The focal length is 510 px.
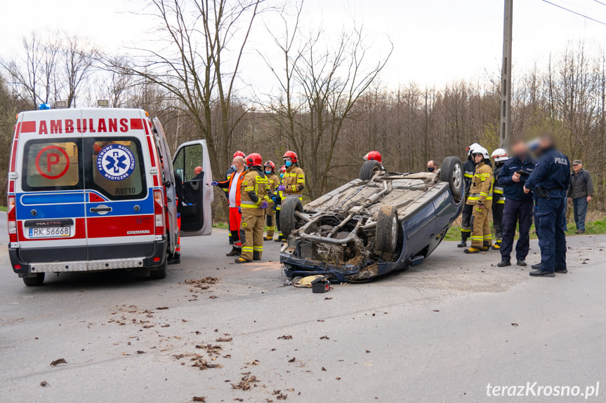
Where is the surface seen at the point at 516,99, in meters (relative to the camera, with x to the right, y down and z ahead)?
(10.06, -4.80, 24.16)

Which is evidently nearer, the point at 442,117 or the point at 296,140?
the point at 296,140

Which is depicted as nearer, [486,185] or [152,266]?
[152,266]

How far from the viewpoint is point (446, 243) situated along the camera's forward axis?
11.0 metres

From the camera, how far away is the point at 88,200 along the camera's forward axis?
6582 millimetres

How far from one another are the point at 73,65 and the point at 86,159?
27.4 metres

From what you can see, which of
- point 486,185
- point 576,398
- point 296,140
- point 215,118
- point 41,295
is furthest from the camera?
point 215,118

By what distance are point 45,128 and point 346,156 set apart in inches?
741

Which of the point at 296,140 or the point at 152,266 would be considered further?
the point at 296,140

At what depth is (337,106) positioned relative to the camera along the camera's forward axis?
19.2 meters

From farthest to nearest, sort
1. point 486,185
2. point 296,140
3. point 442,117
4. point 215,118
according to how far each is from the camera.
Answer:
point 442,117 > point 215,118 > point 296,140 > point 486,185

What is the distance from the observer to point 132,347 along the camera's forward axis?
4203 millimetres

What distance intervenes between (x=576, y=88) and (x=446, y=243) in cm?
1655

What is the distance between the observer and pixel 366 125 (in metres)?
29.4

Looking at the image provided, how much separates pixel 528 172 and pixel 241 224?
4607 millimetres

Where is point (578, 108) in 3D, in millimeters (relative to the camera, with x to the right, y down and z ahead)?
(12097, -4104, 22516)

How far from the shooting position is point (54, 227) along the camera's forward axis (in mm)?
6516

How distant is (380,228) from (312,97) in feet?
42.5

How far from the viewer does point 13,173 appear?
6406mm

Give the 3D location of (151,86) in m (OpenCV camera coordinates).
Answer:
(-6.45, -4.90, 21.80)

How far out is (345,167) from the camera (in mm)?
21641

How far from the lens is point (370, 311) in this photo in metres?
5.15

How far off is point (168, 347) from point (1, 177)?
1396 inches
